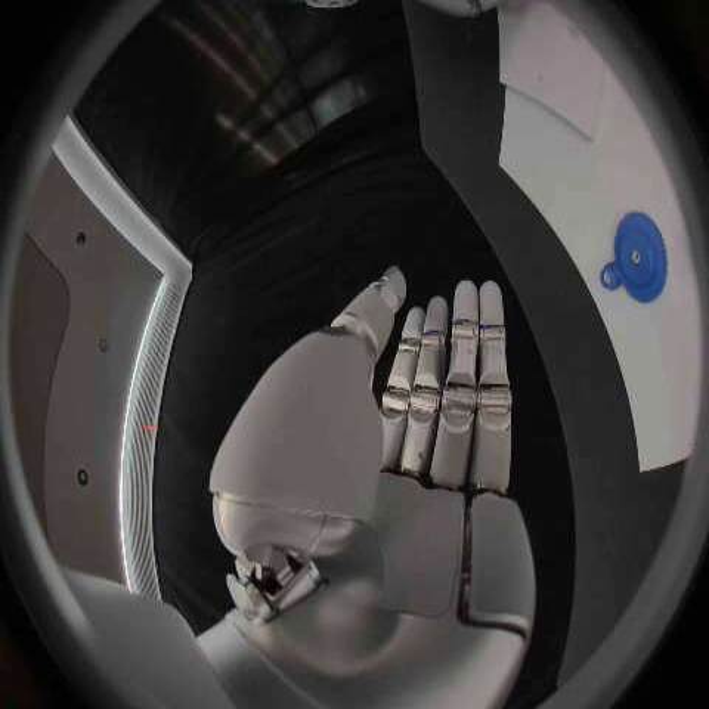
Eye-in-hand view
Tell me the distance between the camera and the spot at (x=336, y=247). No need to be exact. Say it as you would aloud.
eighty-six centimetres

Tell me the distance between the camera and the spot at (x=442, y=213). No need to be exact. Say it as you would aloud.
seventy-seven centimetres

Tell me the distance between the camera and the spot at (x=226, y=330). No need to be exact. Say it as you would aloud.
ninety-three centimetres

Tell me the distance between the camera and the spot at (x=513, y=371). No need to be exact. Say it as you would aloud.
fifty-six centimetres

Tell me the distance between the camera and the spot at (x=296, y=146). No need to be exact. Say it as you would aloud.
ninety-three centimetres

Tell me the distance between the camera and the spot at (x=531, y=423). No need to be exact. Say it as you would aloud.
forty-four centimetres

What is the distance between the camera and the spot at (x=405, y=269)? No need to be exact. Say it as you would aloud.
seventy-three centimetres

